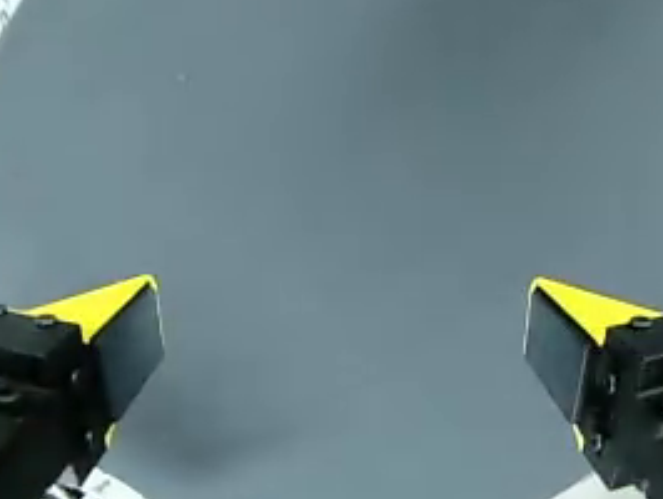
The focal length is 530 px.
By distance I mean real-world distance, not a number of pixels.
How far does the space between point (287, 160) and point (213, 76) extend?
8.0 centimetres

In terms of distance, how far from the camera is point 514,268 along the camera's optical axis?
0.388 meters

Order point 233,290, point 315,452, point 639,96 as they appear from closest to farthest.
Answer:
point 639,96, point 233,290, point 315,452

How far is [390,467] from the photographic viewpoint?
0.490 meters

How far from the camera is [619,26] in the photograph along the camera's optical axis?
30.6 centimetres

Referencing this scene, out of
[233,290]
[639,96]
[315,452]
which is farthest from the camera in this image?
[315,452]

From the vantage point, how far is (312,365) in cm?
44.1

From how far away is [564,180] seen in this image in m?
0.357

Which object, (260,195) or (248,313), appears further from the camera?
(248,313)

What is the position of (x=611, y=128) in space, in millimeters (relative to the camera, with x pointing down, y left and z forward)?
(-77, -204, 337)

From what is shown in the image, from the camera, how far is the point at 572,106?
1.094ft

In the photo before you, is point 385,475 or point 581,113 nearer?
point 581,113

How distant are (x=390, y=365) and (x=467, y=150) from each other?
0.623 feet

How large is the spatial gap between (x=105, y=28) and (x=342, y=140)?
19.6cm

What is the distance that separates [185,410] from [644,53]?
1.625 feet

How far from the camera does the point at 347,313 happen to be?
41.6cm

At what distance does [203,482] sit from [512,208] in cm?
42.7

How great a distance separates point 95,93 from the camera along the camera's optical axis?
361mm

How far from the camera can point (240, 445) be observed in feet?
1.622

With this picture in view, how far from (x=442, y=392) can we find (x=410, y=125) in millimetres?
236

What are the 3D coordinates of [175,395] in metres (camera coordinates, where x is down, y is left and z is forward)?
(0.145, 0.144, 0.475)

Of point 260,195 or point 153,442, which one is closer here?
point 260,195

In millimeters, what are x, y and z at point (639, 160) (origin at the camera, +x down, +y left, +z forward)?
(-54, -231, 345)
